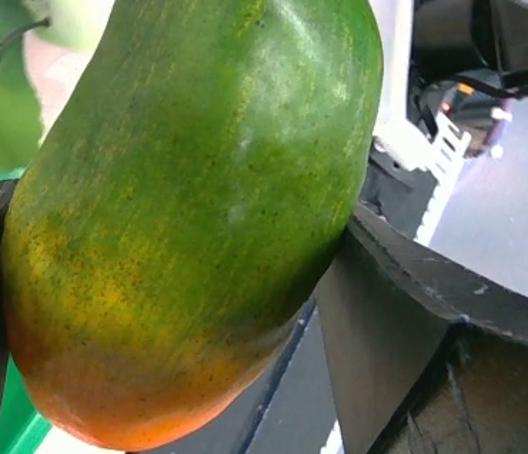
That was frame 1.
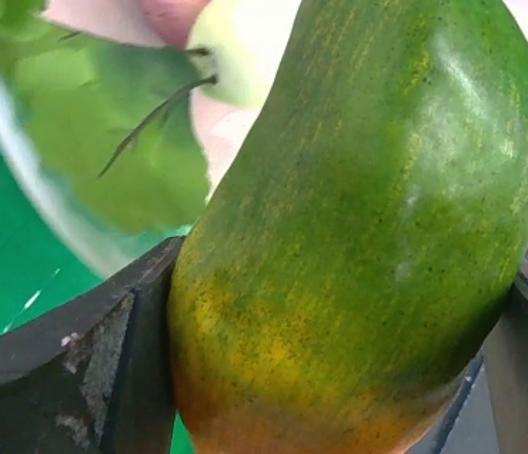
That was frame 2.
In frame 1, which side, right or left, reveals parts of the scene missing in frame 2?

right

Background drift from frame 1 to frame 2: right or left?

right

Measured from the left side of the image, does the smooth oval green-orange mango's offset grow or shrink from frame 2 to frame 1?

shrink

